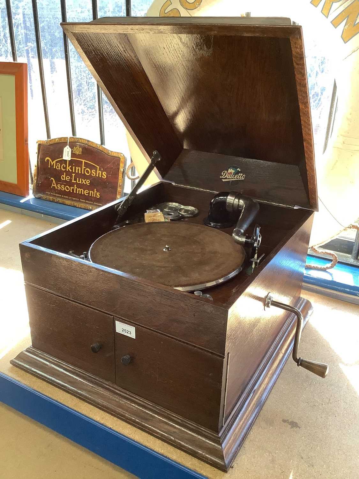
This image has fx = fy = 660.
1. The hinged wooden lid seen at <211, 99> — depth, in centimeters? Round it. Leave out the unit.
113
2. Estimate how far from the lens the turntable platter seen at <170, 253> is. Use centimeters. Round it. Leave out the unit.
103
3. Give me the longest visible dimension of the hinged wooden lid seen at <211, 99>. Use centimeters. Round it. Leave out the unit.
48
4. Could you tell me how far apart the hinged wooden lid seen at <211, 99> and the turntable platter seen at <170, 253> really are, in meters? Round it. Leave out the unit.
0.28
